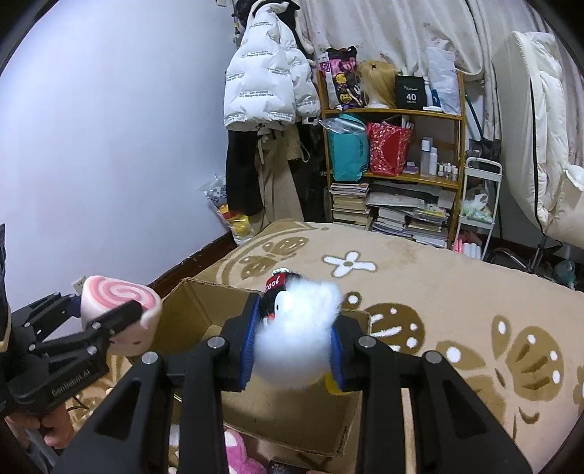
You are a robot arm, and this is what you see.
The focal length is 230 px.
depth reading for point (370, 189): 110 centimetres
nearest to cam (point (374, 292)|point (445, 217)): point (374, 292)
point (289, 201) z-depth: 119 centimetres
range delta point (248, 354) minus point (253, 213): -111 centimetres
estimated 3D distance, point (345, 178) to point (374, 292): 81 centimetres
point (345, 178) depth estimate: 106 centimetres
